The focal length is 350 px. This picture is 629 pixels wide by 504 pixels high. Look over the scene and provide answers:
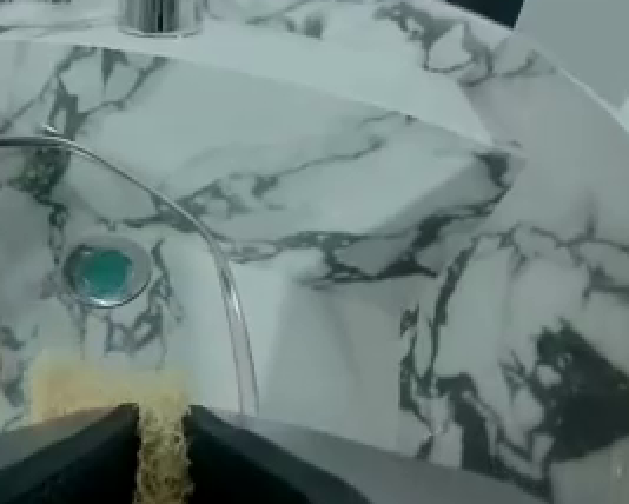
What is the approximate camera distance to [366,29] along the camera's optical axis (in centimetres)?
19.8

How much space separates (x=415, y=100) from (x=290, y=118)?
0.201 ft

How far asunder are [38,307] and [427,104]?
0.234m

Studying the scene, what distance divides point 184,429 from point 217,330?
0.109 m

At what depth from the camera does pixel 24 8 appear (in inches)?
6.46

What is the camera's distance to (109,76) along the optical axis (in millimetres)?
145

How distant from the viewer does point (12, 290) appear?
0.160 m

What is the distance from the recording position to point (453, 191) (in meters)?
0.181

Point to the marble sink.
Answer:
[535,312]

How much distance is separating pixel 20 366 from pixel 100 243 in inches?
3.87

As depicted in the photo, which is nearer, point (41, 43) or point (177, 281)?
point (41, 43)

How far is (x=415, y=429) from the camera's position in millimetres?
182

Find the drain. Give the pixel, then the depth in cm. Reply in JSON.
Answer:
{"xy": [102, 272], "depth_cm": 19.4}

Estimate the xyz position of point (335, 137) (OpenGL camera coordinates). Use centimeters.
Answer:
(1.1, 5.1, -16.6)

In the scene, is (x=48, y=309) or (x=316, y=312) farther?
(x=316, y=312)

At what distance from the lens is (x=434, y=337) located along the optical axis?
20.1cm

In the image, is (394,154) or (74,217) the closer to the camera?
(394,154)

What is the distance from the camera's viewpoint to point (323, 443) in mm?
84

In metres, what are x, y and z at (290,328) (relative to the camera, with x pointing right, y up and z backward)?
(-0.013, -0.046, -0.218)
